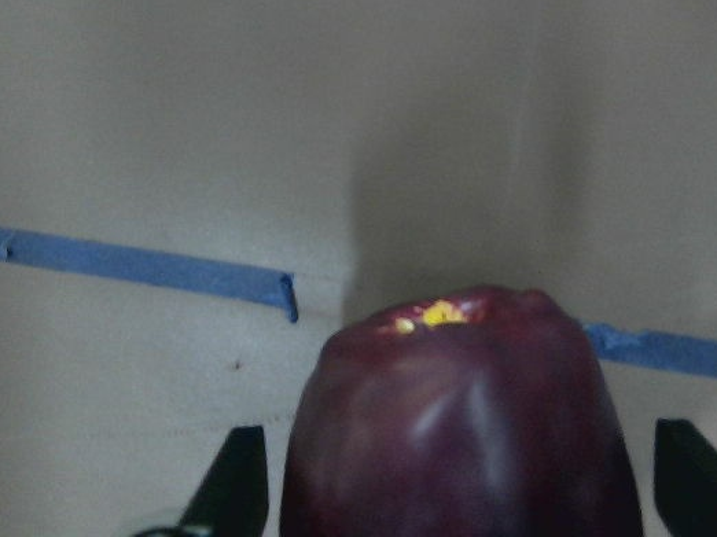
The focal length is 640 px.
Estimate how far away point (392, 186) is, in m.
0.158
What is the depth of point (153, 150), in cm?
16.4
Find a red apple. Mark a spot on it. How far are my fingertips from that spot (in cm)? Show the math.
Where the fingertips would meet: at (456, 437), depth ~ 16.0 cm
Red apple: at (456, 416), depth ~ 10.7 cm
Ahead = object depth - fingertip depth = 10.7 - 16.0 = -5.3 cm
Right of the fingertips ~ -0.4 cm
Down from the fingertips ~ -2.2 cm
Distance = sqrt(ahead**2 + right**2 + down**2) = sqrt((-5.3)**2 + (-0.4)**2 + (-2.2)**2) = 5.8 cm
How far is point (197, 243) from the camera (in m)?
0.168
